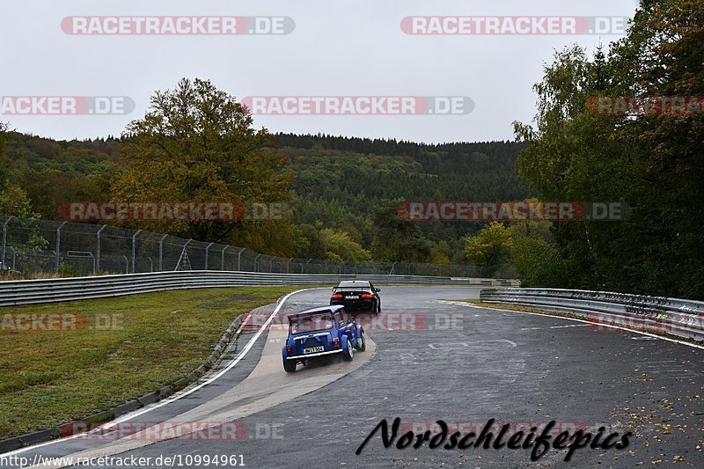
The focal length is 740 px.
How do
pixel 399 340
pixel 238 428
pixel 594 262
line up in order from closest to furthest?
pixel 238 428
pixel 399 340
pixel 594 262

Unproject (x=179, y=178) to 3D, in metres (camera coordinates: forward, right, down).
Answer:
(55.34, -12.80, -4.19)

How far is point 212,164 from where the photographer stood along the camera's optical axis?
55812mm

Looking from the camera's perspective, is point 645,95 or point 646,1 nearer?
point 645,95

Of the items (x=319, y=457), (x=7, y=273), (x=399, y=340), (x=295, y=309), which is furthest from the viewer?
(x=295, y=309)

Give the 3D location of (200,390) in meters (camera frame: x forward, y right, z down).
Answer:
(14.50, -2.96, 3.04)

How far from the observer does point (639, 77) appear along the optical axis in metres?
28.3

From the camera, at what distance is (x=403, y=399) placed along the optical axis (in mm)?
12250

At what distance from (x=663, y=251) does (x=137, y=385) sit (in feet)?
82.3

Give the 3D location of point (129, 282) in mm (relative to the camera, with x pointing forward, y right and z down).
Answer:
(34281, -10240, 2190)

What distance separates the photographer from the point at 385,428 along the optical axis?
33.1 ft

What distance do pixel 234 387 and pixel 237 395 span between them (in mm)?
975

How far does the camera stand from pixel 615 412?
10.4 metres

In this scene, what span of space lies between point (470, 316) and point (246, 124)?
34.5 meters

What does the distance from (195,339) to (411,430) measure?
1253 centimetres

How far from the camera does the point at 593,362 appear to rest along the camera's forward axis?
50.5 feet

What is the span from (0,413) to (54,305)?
54.9 feet

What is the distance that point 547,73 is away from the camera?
50.7m

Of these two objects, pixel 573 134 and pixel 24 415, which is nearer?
pixel 24 415

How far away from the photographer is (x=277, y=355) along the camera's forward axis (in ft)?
63.9

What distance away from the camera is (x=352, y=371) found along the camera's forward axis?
15742 millimetres

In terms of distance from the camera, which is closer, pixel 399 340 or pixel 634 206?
pixel 399 340

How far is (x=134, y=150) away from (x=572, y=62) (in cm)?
3334
